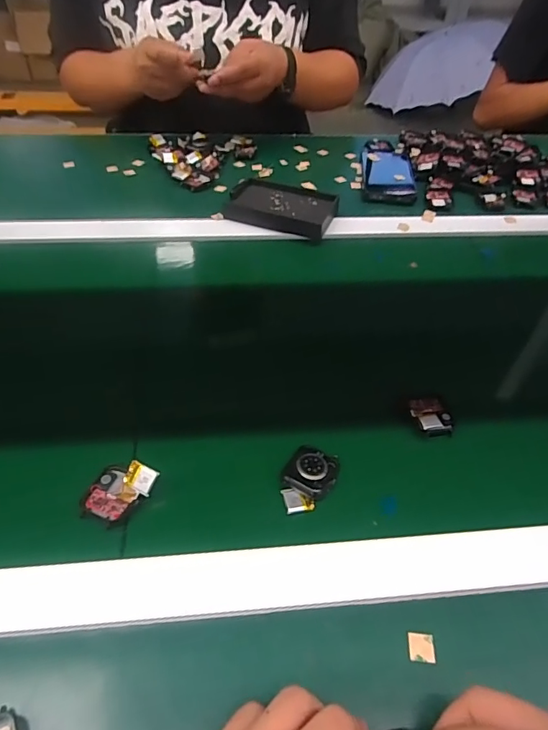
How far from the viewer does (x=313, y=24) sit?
33.63 inches

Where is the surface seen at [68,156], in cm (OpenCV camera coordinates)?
(-32.5, -33.0, 74.9)

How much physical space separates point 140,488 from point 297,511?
11.7 cm

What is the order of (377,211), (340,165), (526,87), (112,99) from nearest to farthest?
(377,211)
(340,165)
(112,99)
(526,87)

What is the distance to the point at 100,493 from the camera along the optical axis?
0.35 meters

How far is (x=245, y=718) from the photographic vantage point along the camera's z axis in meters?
0.24

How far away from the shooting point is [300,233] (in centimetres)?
61.1

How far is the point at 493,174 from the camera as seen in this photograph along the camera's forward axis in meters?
0.73

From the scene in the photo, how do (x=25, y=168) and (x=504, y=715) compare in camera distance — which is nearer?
(x=504, y=715)

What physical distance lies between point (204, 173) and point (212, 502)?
1.702 feet

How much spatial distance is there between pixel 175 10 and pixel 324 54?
0.891ft

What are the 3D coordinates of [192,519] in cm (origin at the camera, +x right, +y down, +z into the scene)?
(-6.4, 12.1, 37.0)

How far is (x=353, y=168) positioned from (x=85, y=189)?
1.384 feet

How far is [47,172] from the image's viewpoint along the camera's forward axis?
72.9 cm

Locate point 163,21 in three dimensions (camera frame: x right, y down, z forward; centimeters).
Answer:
(-18.4, -56.9, 78.6)

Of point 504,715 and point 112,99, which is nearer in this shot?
point 504,715

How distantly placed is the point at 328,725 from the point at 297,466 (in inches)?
6.80

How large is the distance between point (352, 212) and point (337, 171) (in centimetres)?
12.0

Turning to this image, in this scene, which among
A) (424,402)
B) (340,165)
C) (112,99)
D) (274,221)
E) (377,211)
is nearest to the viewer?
(424,402)

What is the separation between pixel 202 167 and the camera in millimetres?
723

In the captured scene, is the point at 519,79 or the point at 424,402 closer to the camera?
the point at 424,402

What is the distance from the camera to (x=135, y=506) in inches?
14.16

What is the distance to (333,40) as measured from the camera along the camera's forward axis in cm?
88.2
